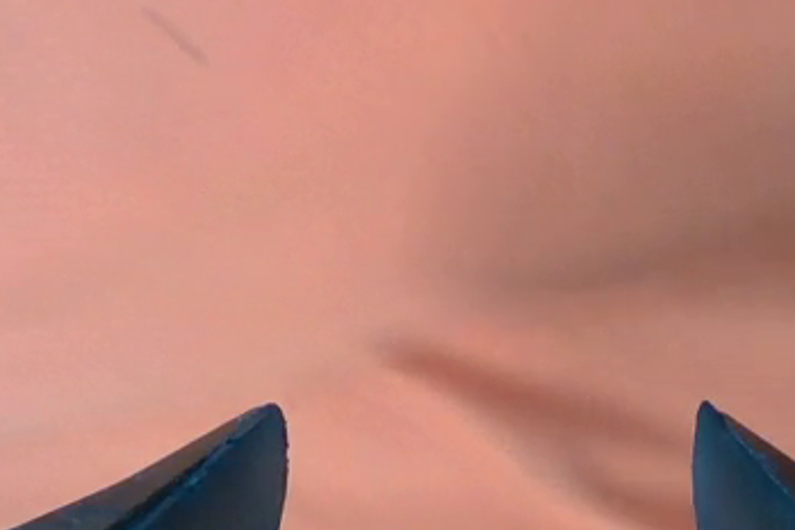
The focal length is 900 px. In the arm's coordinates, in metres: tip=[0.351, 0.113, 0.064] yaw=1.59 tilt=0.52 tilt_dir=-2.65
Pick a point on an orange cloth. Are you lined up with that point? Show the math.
Orange cloth: at (486, 123)
Where the gripper would land: (556, 309)
Offset right in the picture ≈ -0.014 m
Offset up in the picture ≈ 0.040 m
Picture right, in the arm's axes = (cos(yaw), sin(yaw)) = (cos(1.59), sin(1.59)) = (-0.019, 1.000)
Picture up, in the arm's axes = (-sin(yaw), cos(yaw)) = (-1.000, -0.019)
Move = offset right · picture right + offset up · picture up = -0.014 · (-0.019, 1.000) + 0.040 · (-1.000, -0.019) = (-0.040, -0.015) m
Target = tip + move = (0.351, 0.113) + (-0.040, -0.015) = (0.311, 0.098) m
Distance to move = √((-0.040)² + (-0.015)²) = 0.043 m
Lined up (within 0.02 m)? 0.043 ≥ 0.02, so no
